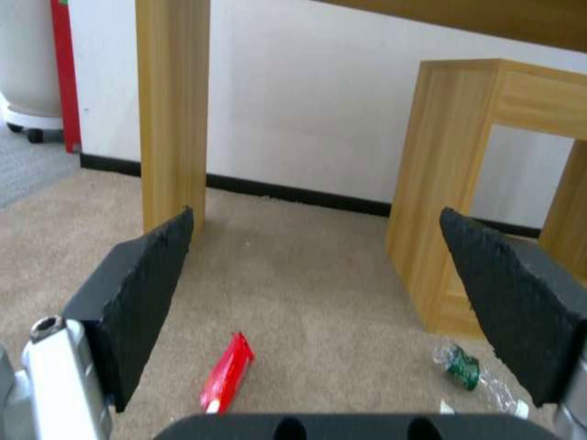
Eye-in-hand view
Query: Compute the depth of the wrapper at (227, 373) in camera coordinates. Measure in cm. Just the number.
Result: 48.2
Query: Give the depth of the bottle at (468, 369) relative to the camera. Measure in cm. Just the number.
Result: 57.0
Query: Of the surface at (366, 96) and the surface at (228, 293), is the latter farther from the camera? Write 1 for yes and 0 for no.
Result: 0
